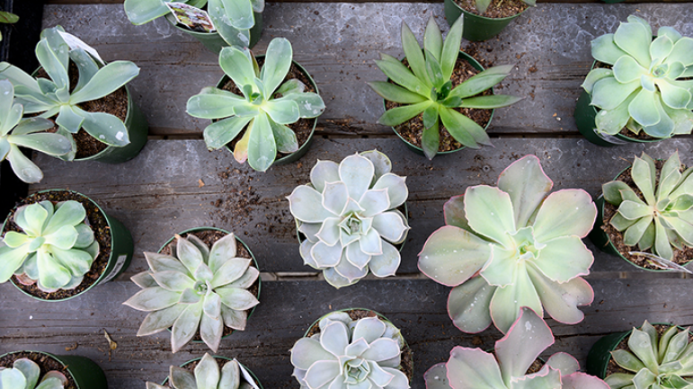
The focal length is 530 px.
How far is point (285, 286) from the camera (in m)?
0.573
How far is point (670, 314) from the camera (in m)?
0.568
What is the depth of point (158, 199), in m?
0.579
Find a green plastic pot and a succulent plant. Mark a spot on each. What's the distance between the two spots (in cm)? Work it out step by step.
Green plastic pot: at (116, 248), depth ≈ 53.4 cm
Succulent plant: at (512, 251), depth ≈ 48.9 cm
Difference across the image ≈ 38.4 cm
Depth difference = 53.4 − 48.9 = 4.5 cm
Straight-line distance = √(difference across the image² + depth difference²) = √(38.4² + 4.5²) = 38.7 cm
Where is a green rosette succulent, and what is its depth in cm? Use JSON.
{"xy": [649, 80], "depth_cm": 50.4}
